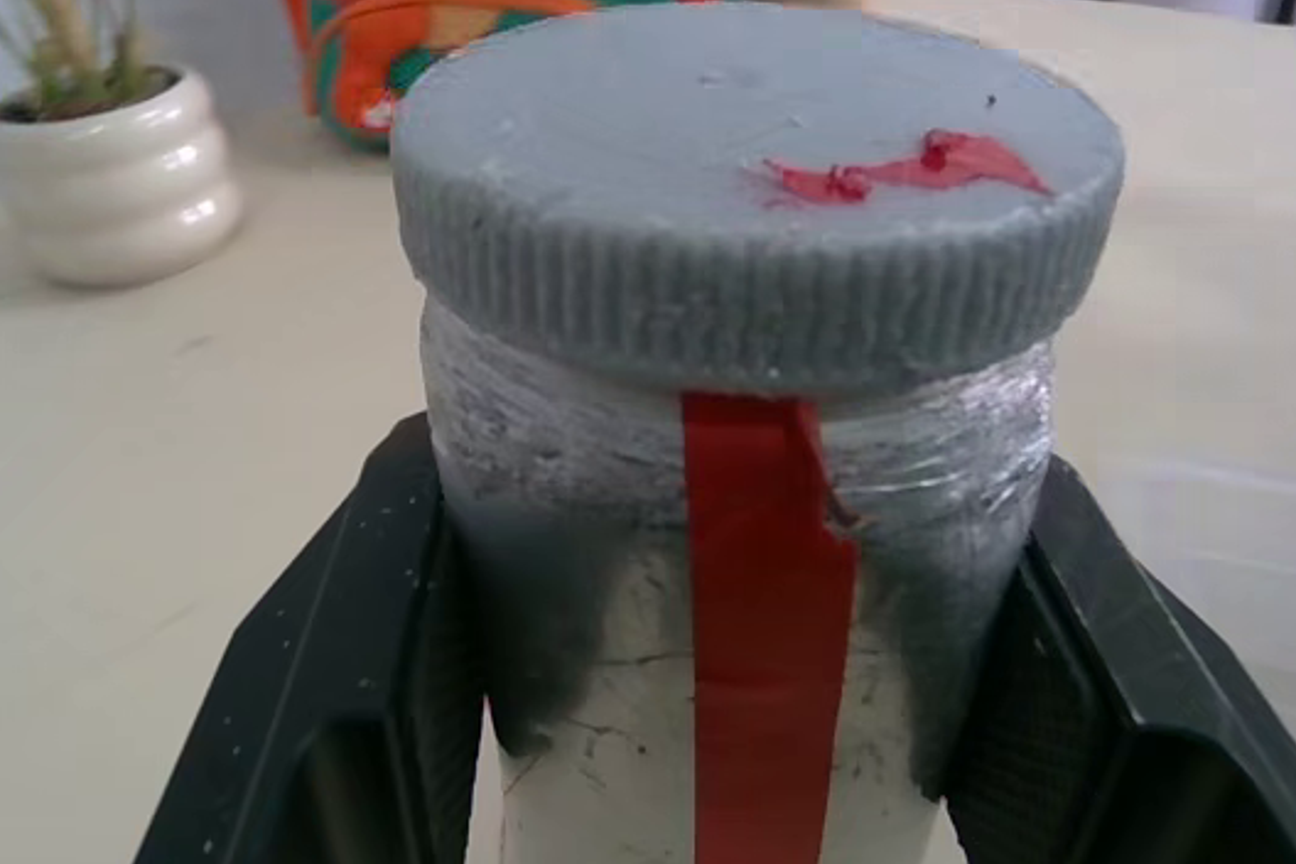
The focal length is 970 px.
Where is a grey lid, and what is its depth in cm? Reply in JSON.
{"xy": [595, 204], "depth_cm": 5.4}
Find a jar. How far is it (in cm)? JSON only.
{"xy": [754, 258], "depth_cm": 5.2}
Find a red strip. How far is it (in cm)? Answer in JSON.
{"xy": [769, 570], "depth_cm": 5.9}
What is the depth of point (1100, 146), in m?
0.062
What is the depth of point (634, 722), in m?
0.067
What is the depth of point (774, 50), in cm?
7.6
